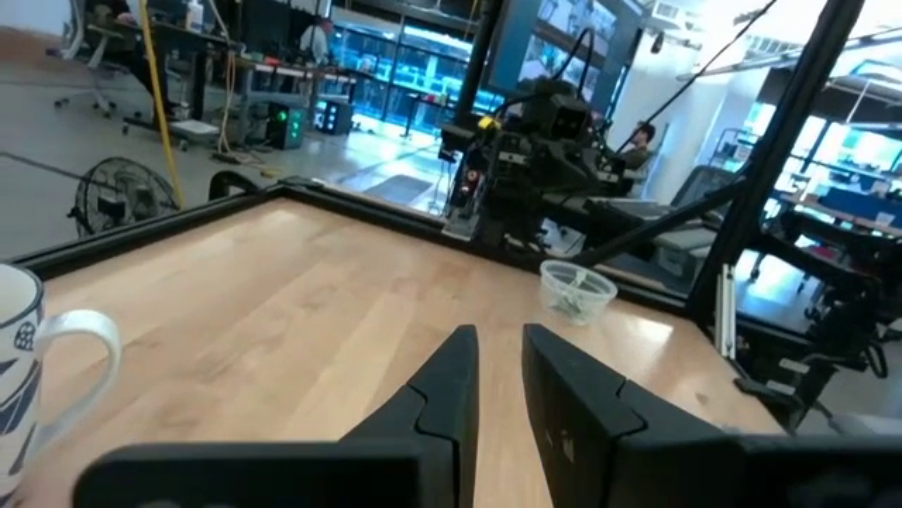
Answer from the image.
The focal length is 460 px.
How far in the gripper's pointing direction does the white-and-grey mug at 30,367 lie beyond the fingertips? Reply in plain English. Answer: Along the gripper's pointing direction, the white-and-grey mug at 30,367 lies ahead of the fingertips by 75 mm.
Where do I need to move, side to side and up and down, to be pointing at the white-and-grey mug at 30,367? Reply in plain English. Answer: You point straight at the white-and-grey mug at 30,367 after moving 199 mm left and 59 mm down.
